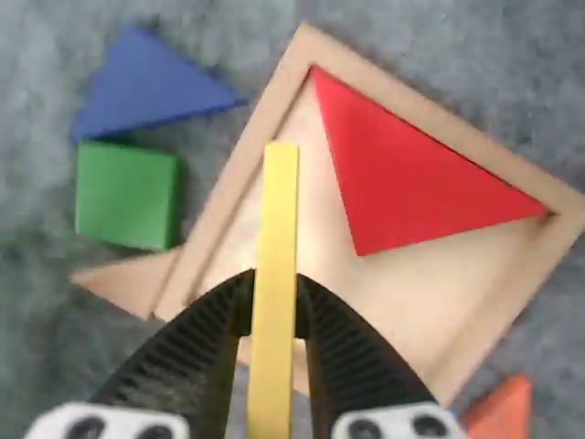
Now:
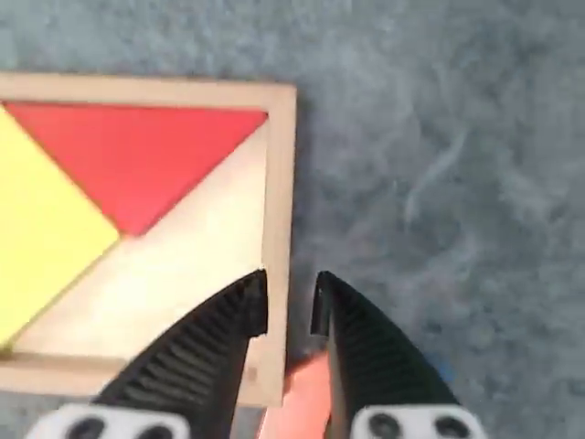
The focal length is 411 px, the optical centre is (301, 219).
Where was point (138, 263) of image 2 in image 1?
[456, 307]
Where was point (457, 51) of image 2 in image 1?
out of view
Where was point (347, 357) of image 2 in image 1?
on the gripper
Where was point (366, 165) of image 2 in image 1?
out of view
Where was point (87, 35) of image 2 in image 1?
[494, 66]
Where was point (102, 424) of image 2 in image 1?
on the gripper
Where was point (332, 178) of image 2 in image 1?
out of view
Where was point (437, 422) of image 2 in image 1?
on the gripper
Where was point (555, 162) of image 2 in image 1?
out of view
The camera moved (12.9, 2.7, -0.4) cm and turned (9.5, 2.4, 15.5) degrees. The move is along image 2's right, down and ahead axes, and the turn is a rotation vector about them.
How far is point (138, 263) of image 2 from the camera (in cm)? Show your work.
Match in image 1: (456, 307)
Lens distortion: small
Without the rotation = (456, 307) rotated by (-9.5, -2.4, -15.5) degrees = (470, 334)
Parallax in x = 470 − 138 = 332 px
Pixels from centre = 470 − 301 = 169 px
Depth = (focal length × move right − pixels from centre × move ahead) / parallax = (411 × 12.9 − 169 × (-0.4)) / 332 = (5301.9 − (-67.6)) / 332 = 5369.5 / 332 = 16.2 cm
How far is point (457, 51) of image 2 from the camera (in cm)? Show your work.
Match in image 1: out of view, so can't triangulate
Estimated depth ≈ 16.3 cm
